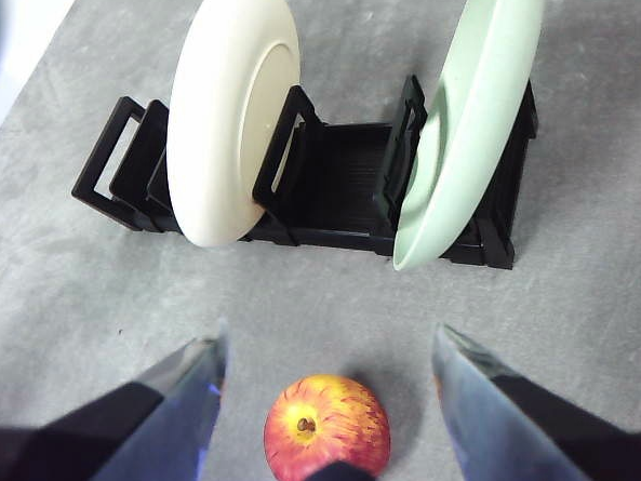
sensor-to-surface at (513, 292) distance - 320 mm
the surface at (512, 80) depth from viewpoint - 201 mm
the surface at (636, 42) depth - 354 mm
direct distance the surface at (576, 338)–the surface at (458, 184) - 151 mm
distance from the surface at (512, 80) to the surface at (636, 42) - 230 mm
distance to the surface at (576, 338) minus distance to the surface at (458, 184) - 82 mm
